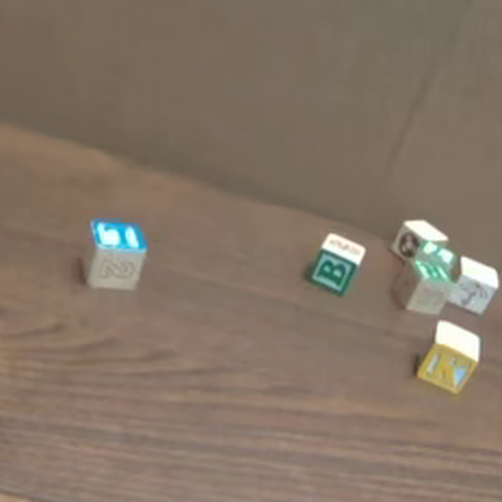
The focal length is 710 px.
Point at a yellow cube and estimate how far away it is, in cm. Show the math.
Position in the image: (451, 358)
Edge pixels: (440, 385), (463, 329)
Apparent span = √((463 - 440)² + (385 - 329)²) = 61 px
Physical span ≈ 3.9 cm
Depth = focal length × physical span / apparent span = 710 × 3.9 / 61 = 45.4 cm
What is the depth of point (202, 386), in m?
0.381
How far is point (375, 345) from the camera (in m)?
0.476
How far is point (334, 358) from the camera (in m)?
0.445
